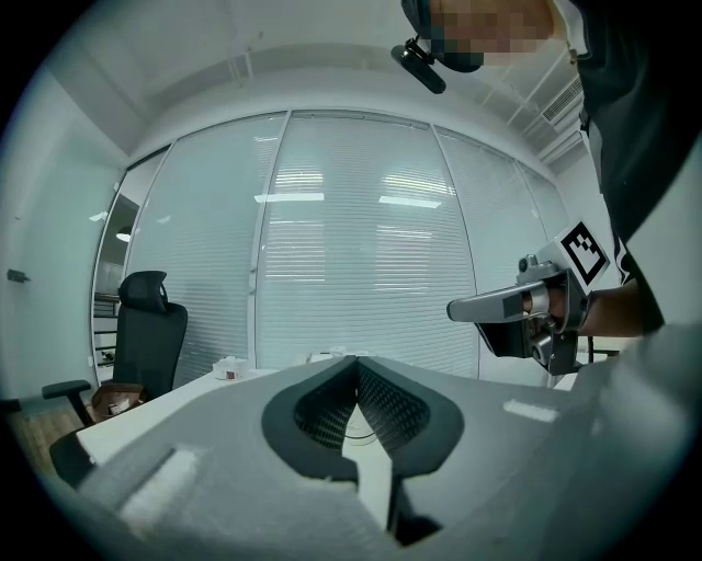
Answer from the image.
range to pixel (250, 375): 49.2 centimetres
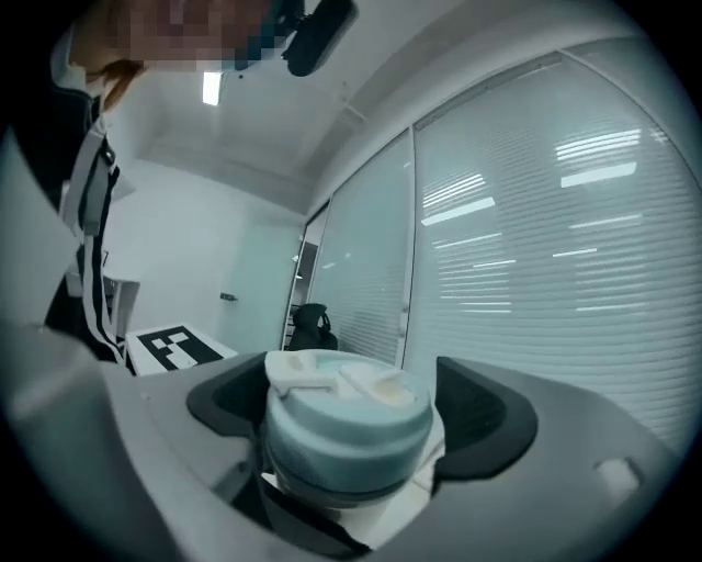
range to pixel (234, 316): 182.3 centimetres
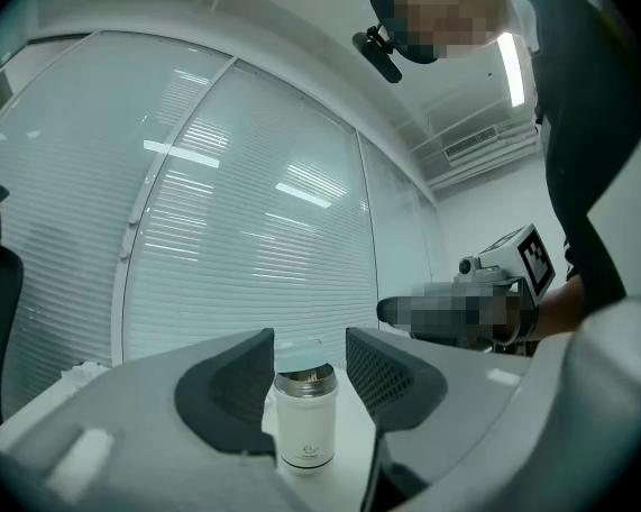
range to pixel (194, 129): 44.9 centimetres
